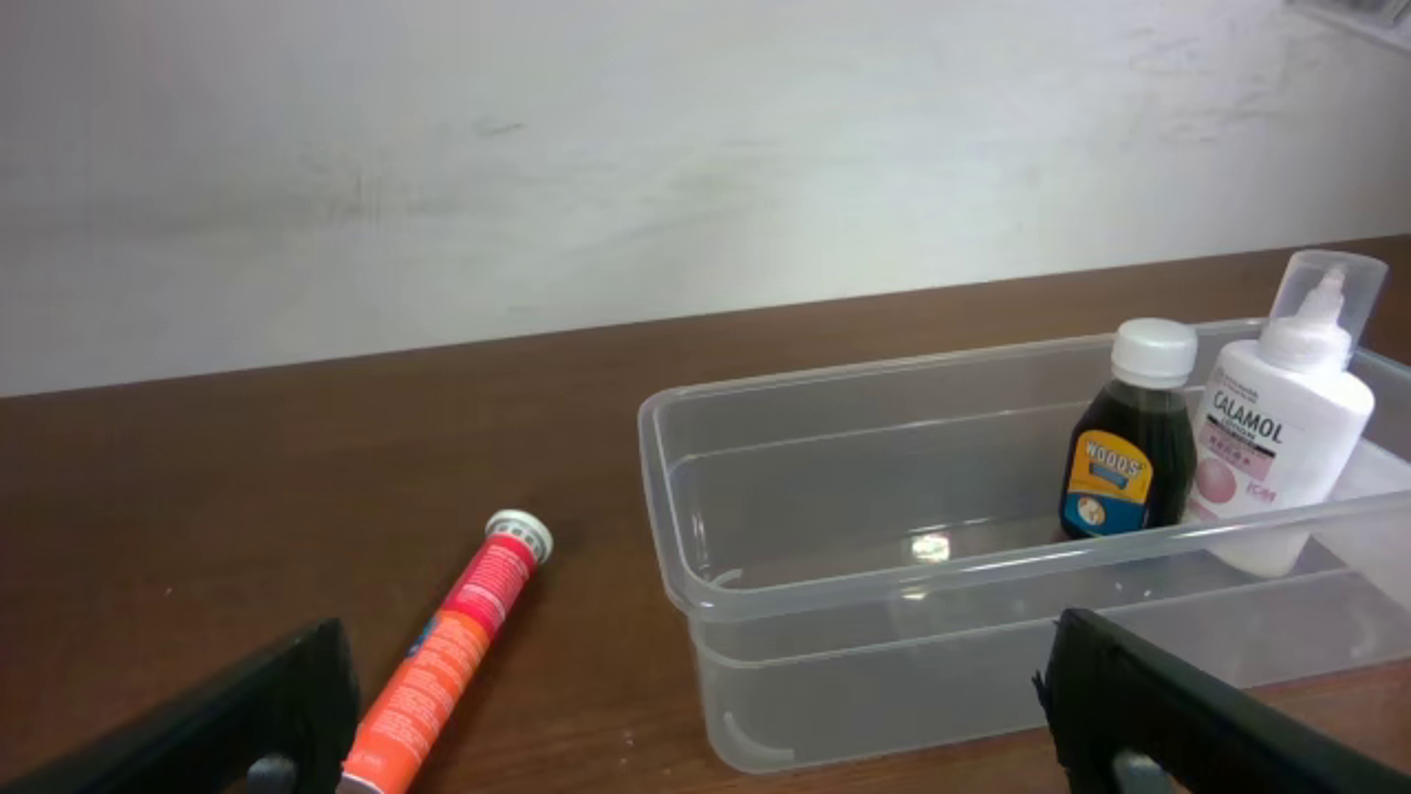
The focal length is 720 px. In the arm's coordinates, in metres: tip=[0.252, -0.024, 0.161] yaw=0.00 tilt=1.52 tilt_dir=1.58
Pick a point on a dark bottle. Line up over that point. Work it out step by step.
Dark bottle: at (1129, 473)
Going straight down, the gripper lands: below the image
Gap right in the image ≈ 0.183 m
Gap up in the image ≈ 0.197 m
Image right, in the arm's axes = (cos(yaw), sin(yaw)) = (cos(0.00), sin(0.00)) = (1.000, 0.000)
Image up, in the arm's axes = (-sin(yaw), cos(yaw)) = (0.000, 1.000)
Move = gap right × image right + gap up × image up = 0.183 × (1.000, 0.000) + 0.197 × (0.000, 1.000) = (0.183, 0.197) m
Goal = tip + move = (0.252, -0.024) + (0.183, 0.197) = (0.435, 0.173) m
Length of the move = √(0.183² + 0.197²) = 0.269 m
Lined up to begin with (within 0.02 m)? 0.269 ≥ 0.02, so no
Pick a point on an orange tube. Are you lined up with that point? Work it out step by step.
Orange tube: at (400, 728)
Going straight down, the gripper lands: below the image
Gap right in the image ≈ -0.120 m
Gap up in the image ≈ 0.101 m
Image right, in the arm's axes = (cos(yaw), sin(yaw)) = (cos(0.00), sin(0.00)) = (1.000, 0.000)
Image up, in the arm's axes = (-sin(yaw), cos(yaw)) = (0.000, 1.000)
Move = gap right × image right + gap up × image up = -0.120 × (1.000, 0.000) + 0.101 × (0.000, 1.000) = (-0.120, 0.101) m
Goal = tip + move = (0.252, -0.024) + (-0.120, 0.101) = (0.132, 0.077) m
Length of the move = √((-0.120)² + 0.101²) = 0.157 m
Lined up (within 0.02 m)? 0.157 ≥ 0.02, so no
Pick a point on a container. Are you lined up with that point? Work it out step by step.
Container: at (913, 519)
Going straight down, the gripper lands: below the image
Gap right in the image ≈ 0.096 m
Gap up in the image ≈ 0.225 m
Image right, in the arm's axes = (cos(yaw), sin(yaw)) = (cos(0.00), sin(0.00)) = (1.000, 0.000)
Image up, in the arm's axes = (-sin(yaw), cos(yaw)) = (0.000, 1.000)
Move = gap right × image right + gap up × image up = 0.096 × (1.000, 0.000) + 0.225 × (0.000, 1.000) = (0.096, 0.225) m
Goal = tip + move = (0.252, -0.024) + (0.096, 0.225) = (0.348, 0.201) m
Length of the move = √(0.096² + 0.225²) = 0.245 m
Lined up (within 0.02 m)? 0.245 ≥ 0.02, so no
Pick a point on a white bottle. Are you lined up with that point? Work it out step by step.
White bottle: at (1286, 406)
Going straight down, the gripper lands: below the image
Gap right in the image ≈ 0.239 m
Gap up in the image ≈ 0.195 m
Image right, in the arm's axes = (cos(yaw), sin(yaw)) = (cos(0.00), sin(0.00)) = (1.000, 0.000)
Image up, in the arm's axes = (-sin(yaw), cos(yaw)) = (0.000, 1.000)
Move = gap right × image right + gap up × image up = 0.239 × (1.000, 0.000) + 0.195 × (0.000, 1.000) = (0.239, 0.195) m
Goal = tip + move = (0.252, -0.024) + (0.239, 0.195) = (0.491, 0.171) m
Length of the move = √(0.239² + 0.195²) = 0.308 m
Lined up (within 0.02 m)? 0.308 ≥ 0.02, so no
